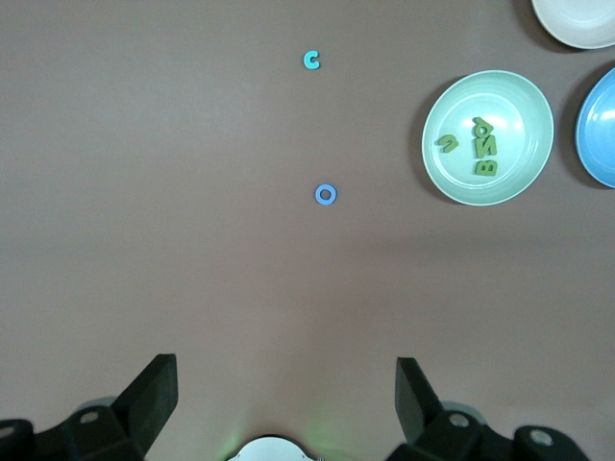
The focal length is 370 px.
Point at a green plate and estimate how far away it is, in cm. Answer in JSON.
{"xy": [487, 133], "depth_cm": 57.3}
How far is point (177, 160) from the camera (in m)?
0.590
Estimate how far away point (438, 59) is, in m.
0.552
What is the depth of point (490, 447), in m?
0.100
